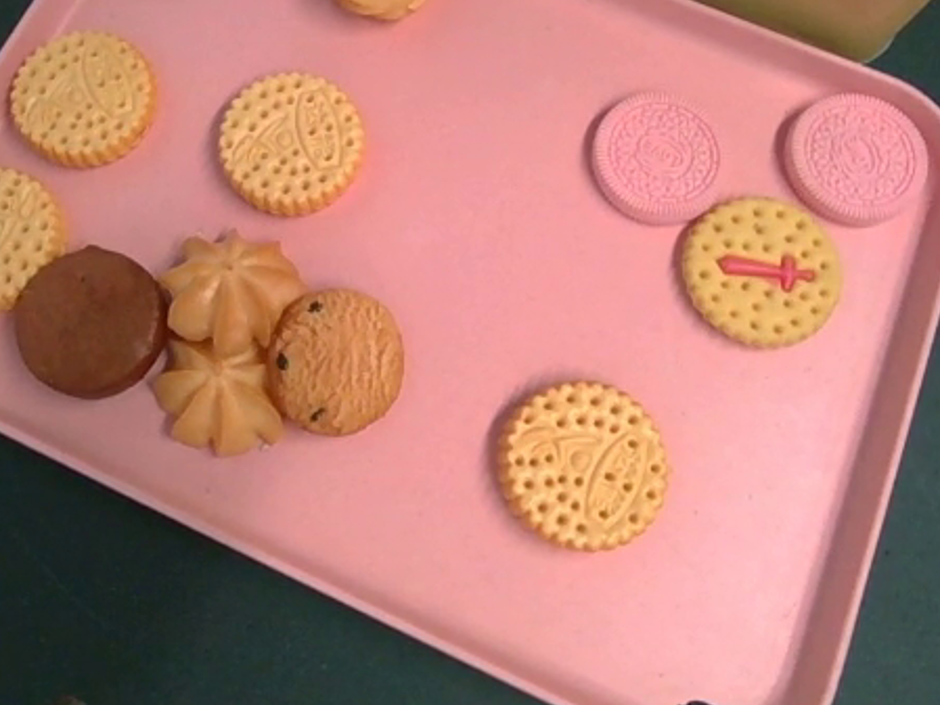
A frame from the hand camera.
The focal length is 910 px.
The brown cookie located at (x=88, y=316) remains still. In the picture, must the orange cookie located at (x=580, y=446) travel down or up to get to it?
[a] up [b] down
a

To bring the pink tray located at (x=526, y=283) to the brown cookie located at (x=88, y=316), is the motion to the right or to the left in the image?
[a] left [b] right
a

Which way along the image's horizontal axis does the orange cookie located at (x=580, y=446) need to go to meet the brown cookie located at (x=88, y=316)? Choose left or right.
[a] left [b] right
a

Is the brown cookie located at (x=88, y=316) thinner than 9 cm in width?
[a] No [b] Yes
b

